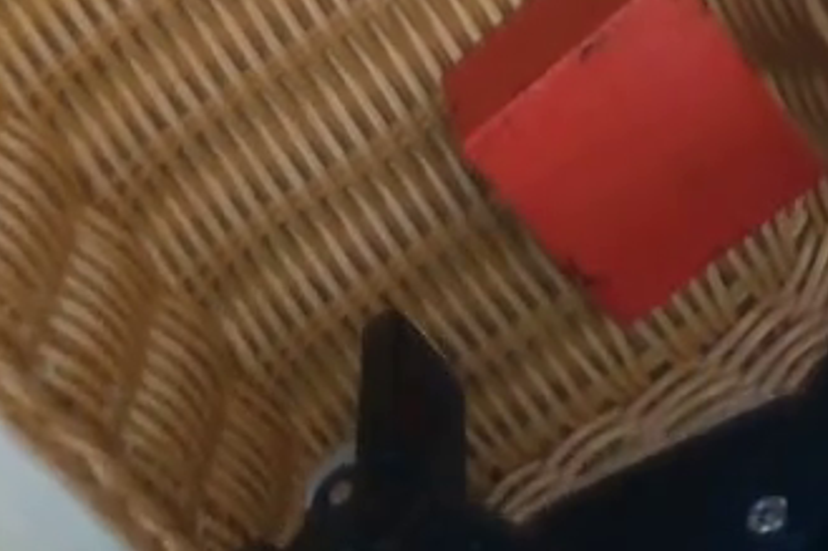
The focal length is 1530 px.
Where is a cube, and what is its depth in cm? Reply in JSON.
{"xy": [630, 116], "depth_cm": 27.5}
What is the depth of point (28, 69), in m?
0.32
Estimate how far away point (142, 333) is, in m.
0.33
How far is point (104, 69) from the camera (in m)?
0.32
